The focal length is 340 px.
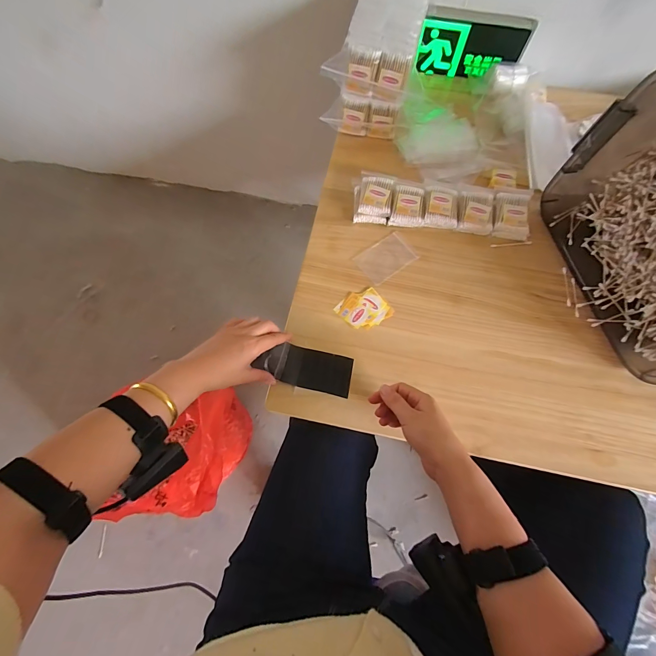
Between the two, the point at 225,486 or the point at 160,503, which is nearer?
the point at 160,503

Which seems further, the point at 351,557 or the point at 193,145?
the point at 193,145

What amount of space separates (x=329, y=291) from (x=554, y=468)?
0.424m

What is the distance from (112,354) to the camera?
104.9cm

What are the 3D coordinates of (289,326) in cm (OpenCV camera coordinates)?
(-6.3, -0.2, 54.8)

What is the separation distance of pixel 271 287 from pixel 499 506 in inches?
37.89

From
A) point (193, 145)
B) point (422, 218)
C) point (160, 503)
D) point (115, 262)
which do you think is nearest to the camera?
point (422, 218)

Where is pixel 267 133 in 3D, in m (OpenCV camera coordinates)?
(-0.227, -0.729, 1.259)

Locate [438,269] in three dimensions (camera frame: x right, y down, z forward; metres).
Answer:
(0.190, -0.101, 0.574)

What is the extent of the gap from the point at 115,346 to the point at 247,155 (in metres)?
0.852

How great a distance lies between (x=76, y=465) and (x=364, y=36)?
2.351 feet

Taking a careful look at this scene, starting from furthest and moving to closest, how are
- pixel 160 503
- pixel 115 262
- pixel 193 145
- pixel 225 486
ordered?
1. pixel 193 145
2. pixel 115 262
3. pixel 225 486
4. pixel 160 503

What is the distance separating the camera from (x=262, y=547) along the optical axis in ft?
1.518

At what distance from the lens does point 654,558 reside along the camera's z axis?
31.93 inches

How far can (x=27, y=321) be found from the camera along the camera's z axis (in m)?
1.078

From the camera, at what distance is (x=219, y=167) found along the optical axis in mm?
1333

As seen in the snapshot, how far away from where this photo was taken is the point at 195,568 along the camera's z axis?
2.846 feet

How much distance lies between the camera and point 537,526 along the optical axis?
1.805 ft

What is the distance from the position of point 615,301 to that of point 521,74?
49.4cm

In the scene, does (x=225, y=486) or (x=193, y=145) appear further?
(x=193, y=145)

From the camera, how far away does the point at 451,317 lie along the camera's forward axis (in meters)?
0.545

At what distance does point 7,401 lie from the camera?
1044 mm

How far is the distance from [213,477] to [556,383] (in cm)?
61.2
